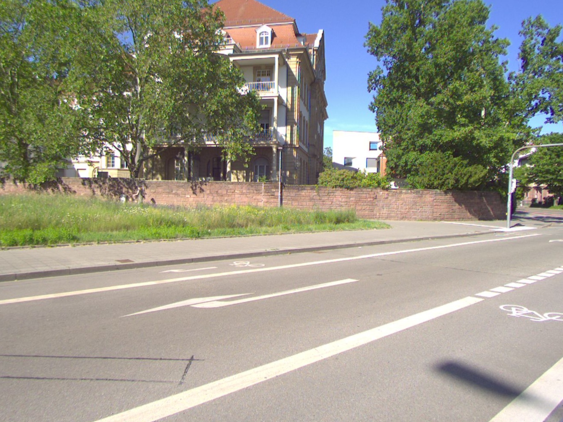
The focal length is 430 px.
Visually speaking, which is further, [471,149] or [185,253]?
[471,149]

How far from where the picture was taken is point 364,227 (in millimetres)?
21041

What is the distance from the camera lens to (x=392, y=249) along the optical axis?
14246 millimetres

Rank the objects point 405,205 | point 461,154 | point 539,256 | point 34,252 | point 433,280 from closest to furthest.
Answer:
point 433,280 → point 34,252 → point 539,256 → point 405,205 → point 461,154

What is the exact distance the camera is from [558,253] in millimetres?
14362

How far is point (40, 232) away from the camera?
10719 millimetres

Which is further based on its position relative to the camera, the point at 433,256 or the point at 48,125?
the point at 48,125

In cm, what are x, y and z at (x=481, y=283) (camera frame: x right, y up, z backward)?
(379, -132, -862)

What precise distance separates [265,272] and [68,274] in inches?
159

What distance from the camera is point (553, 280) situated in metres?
9.20

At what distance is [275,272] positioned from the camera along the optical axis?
30.0 feet

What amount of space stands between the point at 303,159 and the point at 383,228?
1034 inches

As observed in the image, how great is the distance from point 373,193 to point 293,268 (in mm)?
22341

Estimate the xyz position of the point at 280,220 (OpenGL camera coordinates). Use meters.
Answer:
(-0.08, -0.43, -19.49)

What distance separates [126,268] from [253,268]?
2.85 m

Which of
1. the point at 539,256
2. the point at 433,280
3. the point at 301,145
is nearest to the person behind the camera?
the point at 433,280

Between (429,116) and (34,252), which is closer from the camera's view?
(34,252)

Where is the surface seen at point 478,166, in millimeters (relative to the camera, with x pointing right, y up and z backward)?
(14330, 3174, -32895)

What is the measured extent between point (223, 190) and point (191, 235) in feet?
54.5

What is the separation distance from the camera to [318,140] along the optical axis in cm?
5757

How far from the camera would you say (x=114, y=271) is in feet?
28.3

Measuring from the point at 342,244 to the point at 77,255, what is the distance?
869 cm

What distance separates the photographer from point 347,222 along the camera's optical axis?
21068 mm
